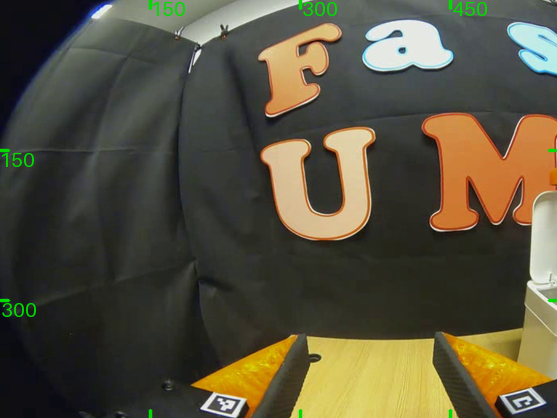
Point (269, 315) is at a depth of 65.7 centimeters.
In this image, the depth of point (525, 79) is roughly 28.5 centimeters.
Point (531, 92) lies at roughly 28.4 centimeters from the camera.
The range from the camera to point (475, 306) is 38.8 centimeters.
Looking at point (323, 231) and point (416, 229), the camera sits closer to point (416, 229).
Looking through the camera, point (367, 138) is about 49.2 centimeters away.
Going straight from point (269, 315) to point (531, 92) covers 90.5 centimeters.
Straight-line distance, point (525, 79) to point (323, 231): 62.0 centimeters.
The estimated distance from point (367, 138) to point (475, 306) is 48.1 centimeters.
